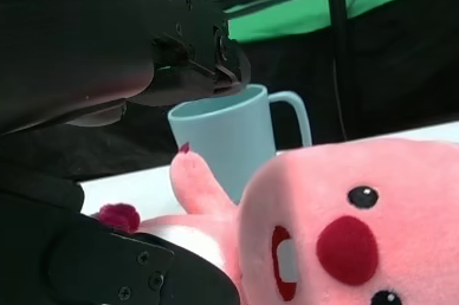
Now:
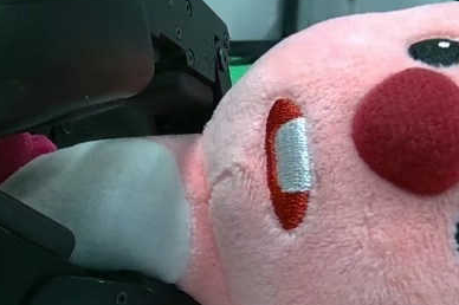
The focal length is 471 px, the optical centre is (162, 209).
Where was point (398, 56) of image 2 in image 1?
moved
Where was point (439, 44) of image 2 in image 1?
moved
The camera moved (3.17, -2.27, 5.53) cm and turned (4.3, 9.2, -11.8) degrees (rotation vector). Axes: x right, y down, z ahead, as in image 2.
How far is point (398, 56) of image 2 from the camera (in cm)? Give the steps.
Match in image 1: it moved, so can't triangulate
Depth ~ 8.2 cm
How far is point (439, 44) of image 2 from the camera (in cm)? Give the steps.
Match in image 1: it moved, so can't triangulate
Depth ~ 8.1 cm
